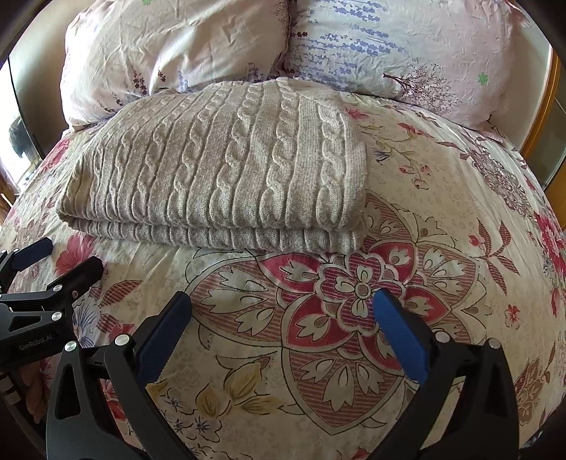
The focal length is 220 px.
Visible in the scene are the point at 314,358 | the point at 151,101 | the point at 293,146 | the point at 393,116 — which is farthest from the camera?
the point at 393,116

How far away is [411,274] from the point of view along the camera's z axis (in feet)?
0.380

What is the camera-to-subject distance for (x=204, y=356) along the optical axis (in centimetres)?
9.1

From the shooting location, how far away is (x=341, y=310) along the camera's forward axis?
107 mm

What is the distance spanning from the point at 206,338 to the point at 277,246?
62mm

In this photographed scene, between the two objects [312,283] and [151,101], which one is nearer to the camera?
[312,283]

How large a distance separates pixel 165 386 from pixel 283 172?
128 millimetres

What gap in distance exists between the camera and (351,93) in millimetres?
266

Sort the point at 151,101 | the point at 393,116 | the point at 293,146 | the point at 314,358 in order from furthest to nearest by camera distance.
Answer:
the point at 393,116
the point at 151,101
the point at 293,146
the point at 314,358

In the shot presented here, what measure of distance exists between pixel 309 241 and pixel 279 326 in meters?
0.046

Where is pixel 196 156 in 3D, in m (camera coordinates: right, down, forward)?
(-0.050, -0.043, 0.115)

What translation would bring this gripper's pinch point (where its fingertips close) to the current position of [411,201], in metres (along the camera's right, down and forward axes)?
(0.101, -0.059, 0.021)

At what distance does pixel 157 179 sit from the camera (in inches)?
4.35

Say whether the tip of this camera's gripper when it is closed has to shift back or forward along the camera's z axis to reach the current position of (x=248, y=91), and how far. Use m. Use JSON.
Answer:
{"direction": "forward", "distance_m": 0.029}

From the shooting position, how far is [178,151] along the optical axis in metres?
0.115

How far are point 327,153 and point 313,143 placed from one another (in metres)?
0.012

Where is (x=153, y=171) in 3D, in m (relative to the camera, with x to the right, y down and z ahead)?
(-0.077, -0.035, 0.110)

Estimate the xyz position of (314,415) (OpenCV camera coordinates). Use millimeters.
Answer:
(15, 87, 74)

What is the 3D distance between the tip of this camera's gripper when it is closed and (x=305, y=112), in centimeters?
11.7

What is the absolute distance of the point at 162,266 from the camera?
0.120 metres

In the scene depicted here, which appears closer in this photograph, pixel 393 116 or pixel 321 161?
pixel 321 161

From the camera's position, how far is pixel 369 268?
0.120 meters

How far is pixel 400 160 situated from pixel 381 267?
122mm

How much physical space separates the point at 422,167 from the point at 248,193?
177mm

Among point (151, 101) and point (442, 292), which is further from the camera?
point (151, 101)

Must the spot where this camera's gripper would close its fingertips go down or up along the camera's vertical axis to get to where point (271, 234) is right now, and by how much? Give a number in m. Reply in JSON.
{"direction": "up", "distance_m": 0.034}

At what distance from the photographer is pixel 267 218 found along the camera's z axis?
99 millimetres
